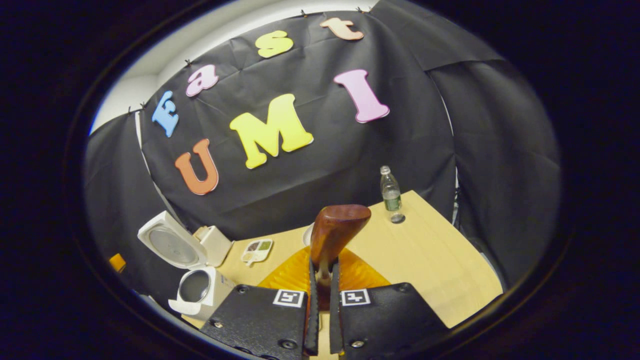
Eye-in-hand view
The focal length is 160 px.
**Based on this photo, what's the distance between point (x=275, y=235) and point (x=186, y=150) (cm)? Return JSON.**
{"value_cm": 74.3}

**How far away from the viewer does point (x=275, y=235) sit (cm)? Return JSON.**
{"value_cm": 70.7}

**How far is point (x=186, y=150) from where the picture was taken (cm)? Return JSON.**
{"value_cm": 66.1}

**the depth at point (x=335, y=175) (cm)? Return JSON.**
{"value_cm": 72.2}

